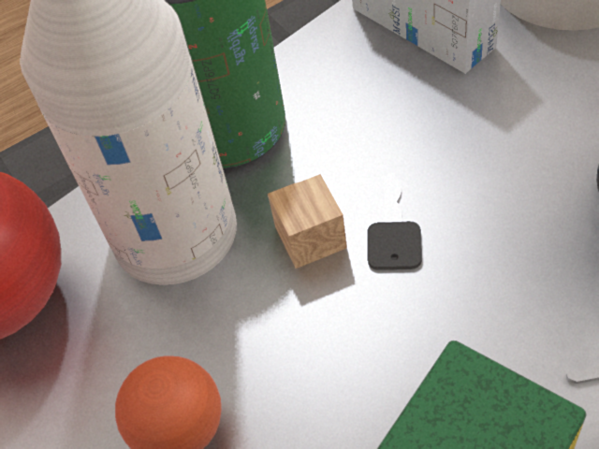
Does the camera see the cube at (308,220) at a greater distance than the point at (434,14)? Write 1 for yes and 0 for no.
0
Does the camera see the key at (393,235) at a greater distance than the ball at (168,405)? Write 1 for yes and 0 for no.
1
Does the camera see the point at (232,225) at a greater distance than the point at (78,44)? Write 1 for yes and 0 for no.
1
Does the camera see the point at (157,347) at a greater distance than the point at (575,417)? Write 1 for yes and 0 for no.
1
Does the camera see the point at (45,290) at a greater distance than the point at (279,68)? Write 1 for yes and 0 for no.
0
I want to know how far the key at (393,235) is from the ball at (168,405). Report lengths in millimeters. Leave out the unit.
146
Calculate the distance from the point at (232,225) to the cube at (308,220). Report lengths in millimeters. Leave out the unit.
47
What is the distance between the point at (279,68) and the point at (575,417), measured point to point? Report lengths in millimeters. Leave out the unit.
271
